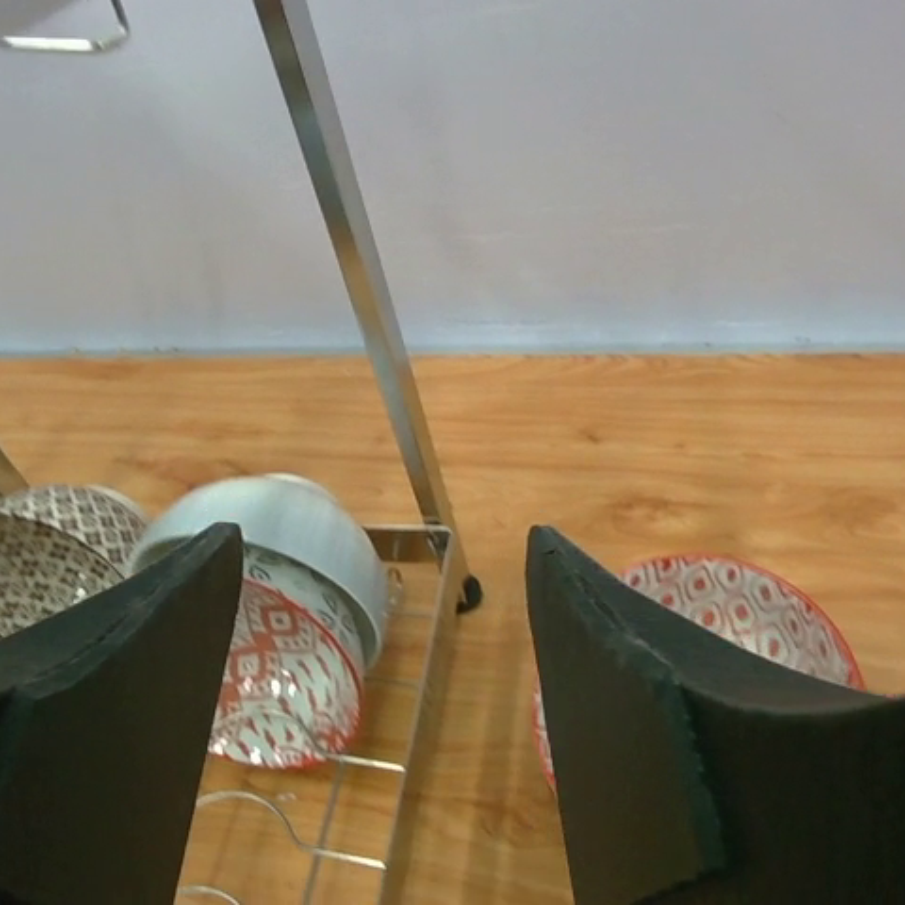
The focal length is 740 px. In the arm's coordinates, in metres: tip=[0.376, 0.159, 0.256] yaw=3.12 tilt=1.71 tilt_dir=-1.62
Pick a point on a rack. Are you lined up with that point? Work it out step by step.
Rack: pixel (312, 834)
Where the gripper would land if it went straight down: below the picture
Gap right in the picture ≈ -0.094 m
Gap up in the picture ≈ 0.039 m
Picture right, in the arm's axes = (cos(yaw), sin(yaw)) = (cos(3.12), sin(3.12)) = (-1.000, 0.022)
Picture up, in the arm's axes = (-sin(yaw), cos(yaw)) = (-0.022, -1.000)
Move = gap right × picture right + gap up × picture up = -0.094 × (-1.000, 0.022) + 0.039 × (-0.022, -1.000) = (0.093, -0.041) m
Target = tip + move = (0.376, 0.159) + (0.093, -0.041) = (0.469, 0.118) m
Distance to move = √(0.093² + (-0.041)²) = 0.102 m
Lined up (within 0.02 m)? 0.102 ≥ 0.02, so no
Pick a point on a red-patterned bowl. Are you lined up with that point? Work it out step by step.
Red-patterned bowl: pixel (726, 594)
Where the gripper would land if it went straight down: below the picture
Gap right in the picture ≈ 0.104 m
Gap up in the picture ≈ 0.085 m
Picture right, in the arm's axes = (cos(yaw), sin(yaw)) = (cos(3.12), sin(3.12)) = (-1.000, 0.022)
Picture up, in the arm's axes = (-sin(yaw), cos(yaw)) = (-0.022, -1.000)
Move = gap right × picture right + gap up × picture up = 0.104 × (-1.000, 0.022) + 0.085 × (-0.022, -1.000) = (-0.106, -0.083) m
Target = tip + move = (0.376, 0.159) + (-0.106, -0.083) = (0.270, 0.076) m
Distance to move = √((-0.106)² + (-0.083)²) = 0.135 m
Lined up (within 0.02 m)? 0.135 ≥ 0.02, so no
